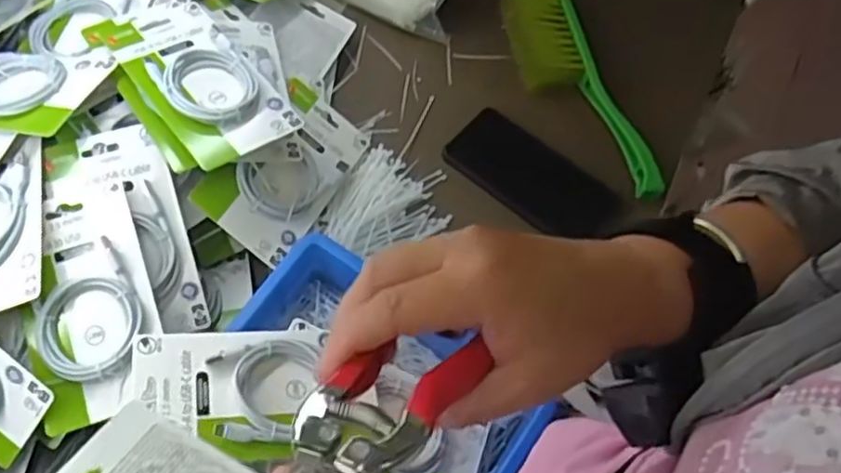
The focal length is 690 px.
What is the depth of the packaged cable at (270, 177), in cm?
62.9
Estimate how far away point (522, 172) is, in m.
0.674
